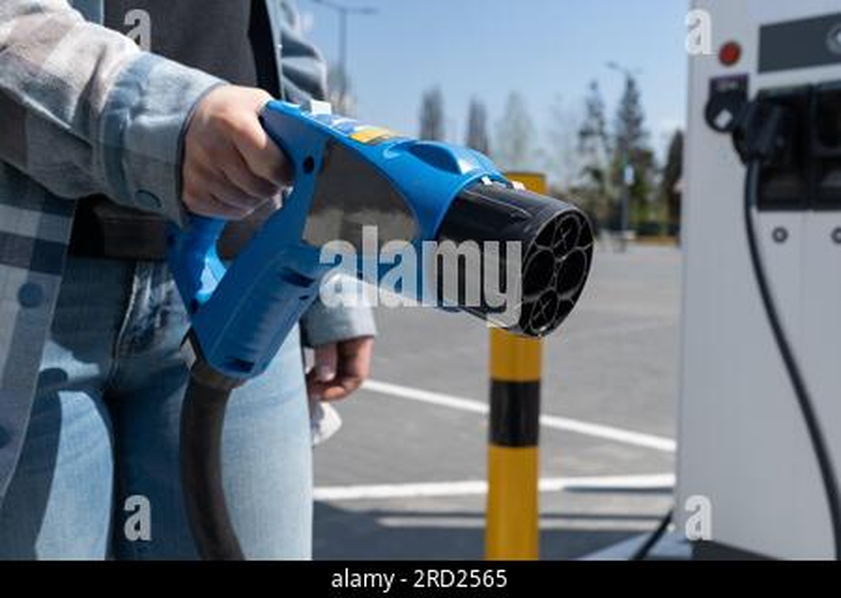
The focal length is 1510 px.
* **the striped safety post at pixel (514,434) width:** 0.09 m
